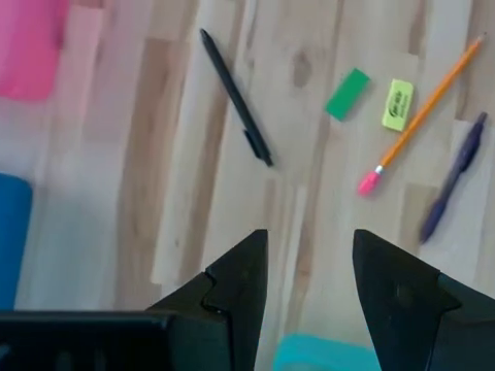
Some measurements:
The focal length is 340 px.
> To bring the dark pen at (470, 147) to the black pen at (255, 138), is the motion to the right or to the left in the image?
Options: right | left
left
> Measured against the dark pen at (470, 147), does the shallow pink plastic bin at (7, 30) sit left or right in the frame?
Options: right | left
left
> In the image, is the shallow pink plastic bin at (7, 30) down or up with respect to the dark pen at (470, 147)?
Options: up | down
up
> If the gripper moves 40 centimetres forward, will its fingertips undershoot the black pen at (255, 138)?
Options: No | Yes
No
